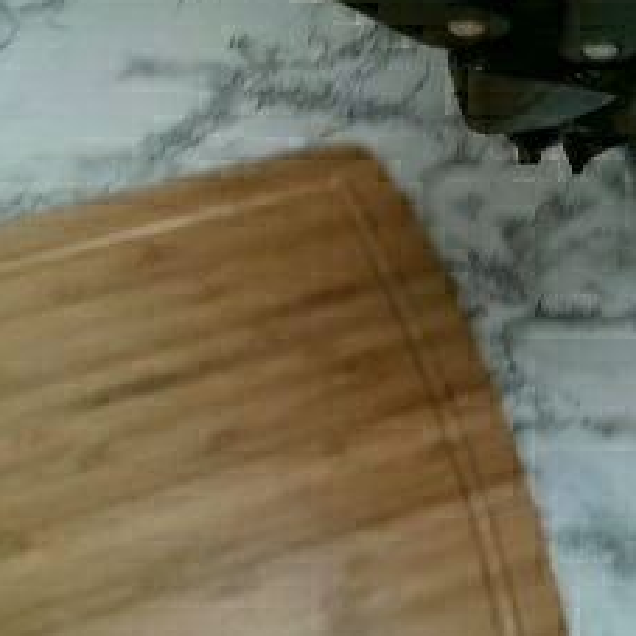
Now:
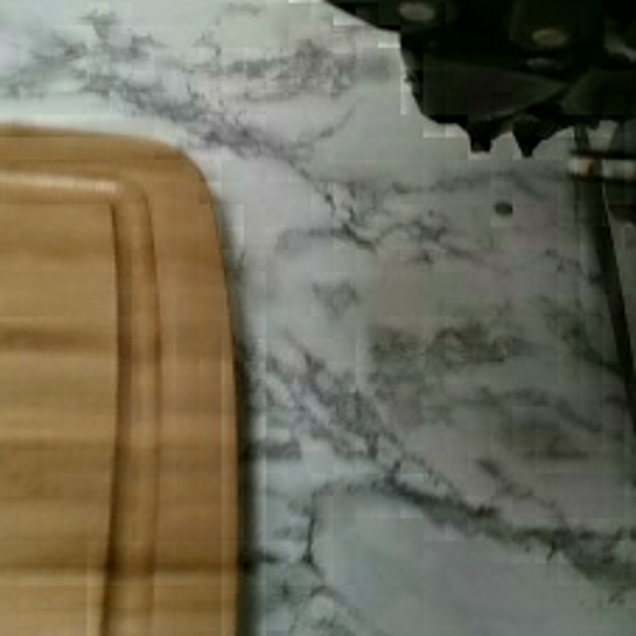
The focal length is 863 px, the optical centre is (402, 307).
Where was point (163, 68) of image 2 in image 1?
[299, 70]
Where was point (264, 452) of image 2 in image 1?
[467, 317]
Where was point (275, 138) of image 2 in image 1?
[390, 100]
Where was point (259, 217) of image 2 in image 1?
[406, 166]
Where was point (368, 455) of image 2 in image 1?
[521, 301]
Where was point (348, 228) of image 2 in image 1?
[460, 152]
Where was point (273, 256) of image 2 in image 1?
[423, 190]
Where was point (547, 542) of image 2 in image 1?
[632, 320]
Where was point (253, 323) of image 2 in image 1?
[431, 239]
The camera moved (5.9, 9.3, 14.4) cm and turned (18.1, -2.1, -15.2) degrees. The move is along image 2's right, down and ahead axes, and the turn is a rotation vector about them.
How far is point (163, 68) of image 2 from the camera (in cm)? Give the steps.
Same point in image 1: (299, 70)
Lens distortion: small
With the camera's turn undone = (299, 70) rotated by (-18.1, 2.1, 15.2) degrees = (362, 332)
Disparity in y = 332 - 68 = 264 px
Pixels from centre = 332 - 307 = 25 px
Depth = (focal length * move down - pixels from centre * move ahead) / disparity = (863 * 9.3 - 25 * 14.4) / 264 = (8025.9 - 360) / 264 = 7665.9 / 264 = 29.0 cm
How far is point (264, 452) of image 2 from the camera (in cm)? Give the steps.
Same point in image 1: (467, 317)
Lens distortion: small
With the camera's turn undone = (467, 317) rotated by (-18.1, 2.1, 15.2) degrees = (461, 620)
Disparity in x = 461 - 264 = 197 px
Pixels from centre = 461 - 402 = 59 px
Depth = (focal length * move right - pixels from centre * move ahead) / disparity = (863 * 5.9 - 59 * 14.4) / 197 = (5091.7 - 849.6) / 197 = 4242.1 / 197 = 21.5 cm
